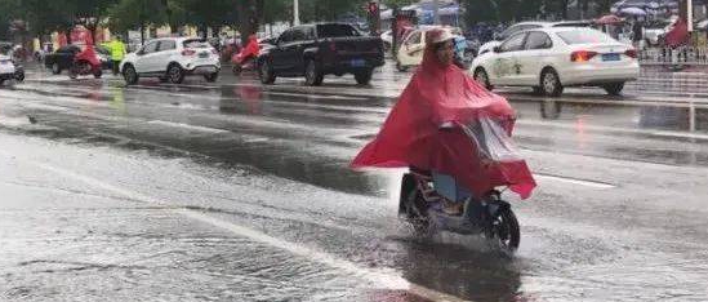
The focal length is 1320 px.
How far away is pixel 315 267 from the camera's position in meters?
8.31

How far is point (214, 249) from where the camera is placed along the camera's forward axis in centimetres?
907

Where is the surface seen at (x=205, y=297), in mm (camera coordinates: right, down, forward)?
(-829, 818, 7372)

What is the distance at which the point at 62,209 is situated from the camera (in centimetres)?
1133

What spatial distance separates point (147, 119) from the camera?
76.7ft

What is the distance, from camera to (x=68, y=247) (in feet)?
30.3

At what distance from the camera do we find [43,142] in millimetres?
18905

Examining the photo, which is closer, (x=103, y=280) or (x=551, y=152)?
(x=103, y=280)

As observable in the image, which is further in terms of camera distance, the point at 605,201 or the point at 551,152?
the point at 551,152

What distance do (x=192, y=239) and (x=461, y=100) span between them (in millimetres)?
2180

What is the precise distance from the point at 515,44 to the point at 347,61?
8.92 metres

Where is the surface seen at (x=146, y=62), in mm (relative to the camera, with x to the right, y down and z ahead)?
(-6914, -2942, 43686)

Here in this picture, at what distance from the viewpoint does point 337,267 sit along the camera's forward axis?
830 cm

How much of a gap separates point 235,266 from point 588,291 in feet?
7.34

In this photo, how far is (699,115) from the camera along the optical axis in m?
20.4

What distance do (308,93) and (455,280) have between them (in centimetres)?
2394

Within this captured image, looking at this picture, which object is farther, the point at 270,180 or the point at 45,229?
the point at 270,180

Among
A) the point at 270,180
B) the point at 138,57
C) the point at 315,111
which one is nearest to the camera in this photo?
the point at 270,180

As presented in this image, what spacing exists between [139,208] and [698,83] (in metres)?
22.8

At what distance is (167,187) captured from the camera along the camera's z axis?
13038mm

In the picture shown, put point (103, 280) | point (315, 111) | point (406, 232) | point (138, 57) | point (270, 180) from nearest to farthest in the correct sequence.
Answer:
1. point (103, 280)
2. point (406, 232)
3. point (270, 180)
4. point (315, 111)
5. point (138, 57)

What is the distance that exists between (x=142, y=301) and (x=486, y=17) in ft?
216

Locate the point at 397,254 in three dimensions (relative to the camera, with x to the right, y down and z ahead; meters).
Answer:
(0.29, 0.69, 8.82)
